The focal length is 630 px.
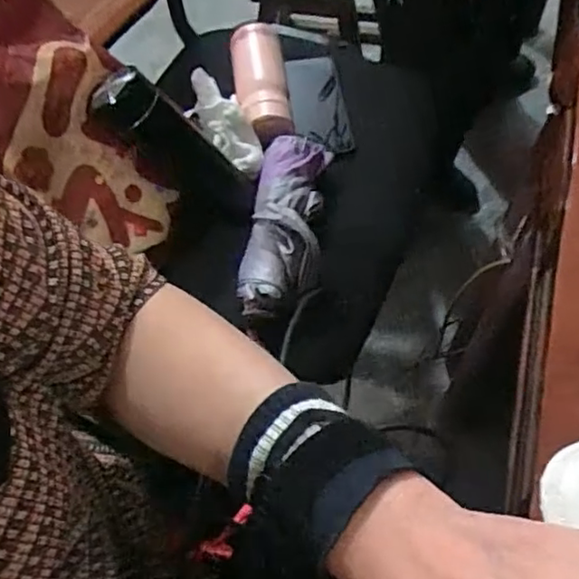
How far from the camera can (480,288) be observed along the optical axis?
3.271 feet

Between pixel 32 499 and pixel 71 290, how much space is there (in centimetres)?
9.7

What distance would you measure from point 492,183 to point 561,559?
1.108 meters

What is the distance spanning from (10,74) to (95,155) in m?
0.104

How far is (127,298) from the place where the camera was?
1.123 ft

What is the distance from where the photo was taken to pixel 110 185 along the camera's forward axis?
67.4cm

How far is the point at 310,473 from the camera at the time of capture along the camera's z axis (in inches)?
11.27

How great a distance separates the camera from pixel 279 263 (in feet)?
2.209

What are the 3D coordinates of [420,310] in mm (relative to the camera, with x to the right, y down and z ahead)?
(221, 36, 1064)

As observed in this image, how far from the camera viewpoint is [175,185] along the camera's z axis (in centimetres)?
72.2

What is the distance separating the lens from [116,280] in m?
0.338

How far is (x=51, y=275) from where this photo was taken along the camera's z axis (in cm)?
30.3

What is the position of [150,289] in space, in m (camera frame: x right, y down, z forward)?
(-0.077, 0.000, 0.354)

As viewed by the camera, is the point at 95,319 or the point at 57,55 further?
the point at 57,55

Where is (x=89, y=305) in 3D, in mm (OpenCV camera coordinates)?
(-100, 8, 320)

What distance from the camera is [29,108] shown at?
2.034 feet

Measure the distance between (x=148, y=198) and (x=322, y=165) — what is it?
0.201 m

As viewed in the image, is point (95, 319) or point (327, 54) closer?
point (95, 319)

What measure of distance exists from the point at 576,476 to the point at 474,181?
1048 mm

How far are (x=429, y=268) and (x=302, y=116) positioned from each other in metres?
0.328

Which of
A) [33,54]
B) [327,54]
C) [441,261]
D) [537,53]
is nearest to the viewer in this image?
[33,54]

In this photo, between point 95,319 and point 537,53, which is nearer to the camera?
point 95,319

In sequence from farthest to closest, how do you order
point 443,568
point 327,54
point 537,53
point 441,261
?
1. point 537,53
2. point 441,261
3. point 327,54
4. point 443,568
